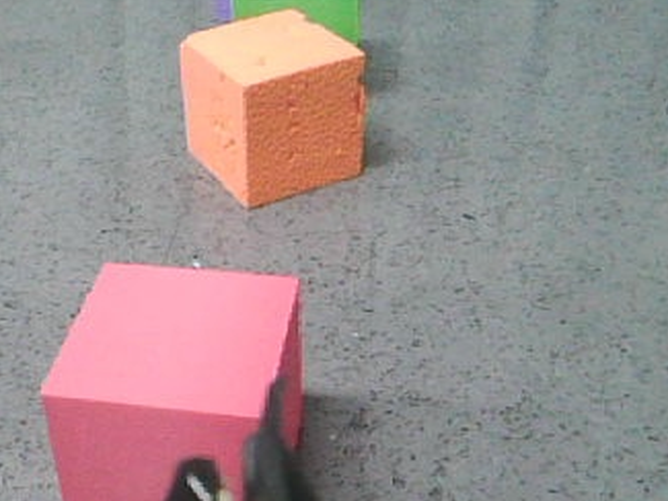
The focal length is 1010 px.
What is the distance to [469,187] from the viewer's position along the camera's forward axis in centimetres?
46.0

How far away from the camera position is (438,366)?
1.190 feet

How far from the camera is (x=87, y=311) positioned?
0.291 meters

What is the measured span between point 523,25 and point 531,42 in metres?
0.023

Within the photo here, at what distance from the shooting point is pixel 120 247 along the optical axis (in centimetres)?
42.1

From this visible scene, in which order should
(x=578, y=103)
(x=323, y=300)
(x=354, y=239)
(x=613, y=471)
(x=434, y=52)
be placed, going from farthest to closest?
(x=434, y=52) > (x=578, y=103) > (x=354, y=239) > (x=323, y=300) > (x=613, y=471)

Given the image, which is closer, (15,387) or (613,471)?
(613,471)

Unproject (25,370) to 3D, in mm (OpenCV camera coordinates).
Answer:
(-111, 44, 357)

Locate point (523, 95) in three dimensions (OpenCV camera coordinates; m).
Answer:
(0.096, -0.079, 0.533)

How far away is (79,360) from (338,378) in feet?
0.364

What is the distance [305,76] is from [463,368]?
0.141 metres

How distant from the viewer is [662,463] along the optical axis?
32.9 cm

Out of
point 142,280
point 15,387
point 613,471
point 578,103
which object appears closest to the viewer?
point 142,280

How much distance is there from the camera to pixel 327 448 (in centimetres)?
32.9

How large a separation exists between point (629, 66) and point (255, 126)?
23.6 centimetres

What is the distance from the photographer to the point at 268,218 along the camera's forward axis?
1.441ft

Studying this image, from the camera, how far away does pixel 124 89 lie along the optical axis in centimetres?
54.2

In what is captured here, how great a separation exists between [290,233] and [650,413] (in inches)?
6.27

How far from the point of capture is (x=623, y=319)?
0.386 m

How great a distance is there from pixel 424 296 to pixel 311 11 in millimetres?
176

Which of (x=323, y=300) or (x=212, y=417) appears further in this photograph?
(x=323, y=300)

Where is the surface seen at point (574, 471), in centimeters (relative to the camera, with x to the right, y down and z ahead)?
(7.4, 6.8, 32.5)

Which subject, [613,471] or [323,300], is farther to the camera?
[323,300]
